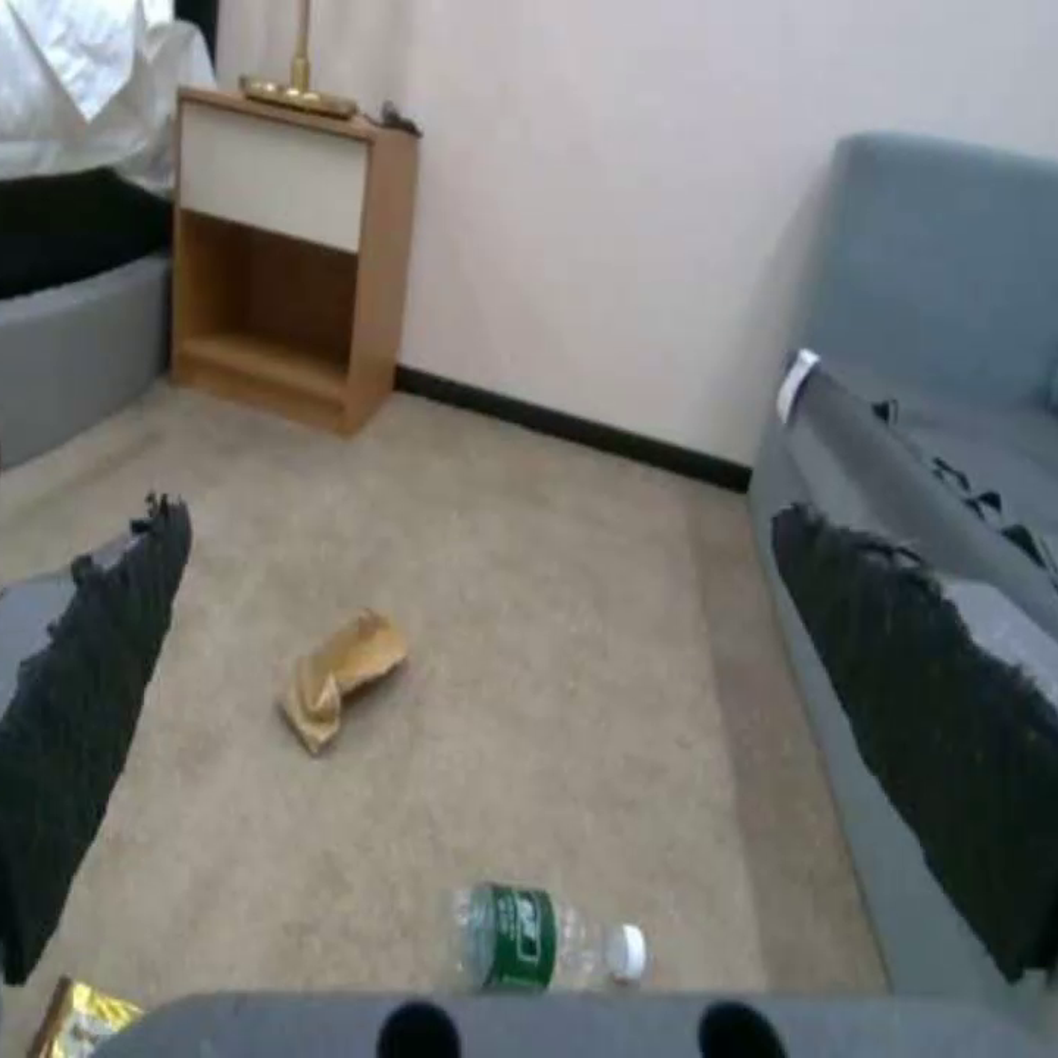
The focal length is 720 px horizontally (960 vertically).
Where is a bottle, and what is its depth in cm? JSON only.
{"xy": [522, 942], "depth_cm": 55.0}
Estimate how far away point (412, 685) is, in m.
0.866
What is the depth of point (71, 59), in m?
1.035
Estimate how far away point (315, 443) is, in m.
1.376
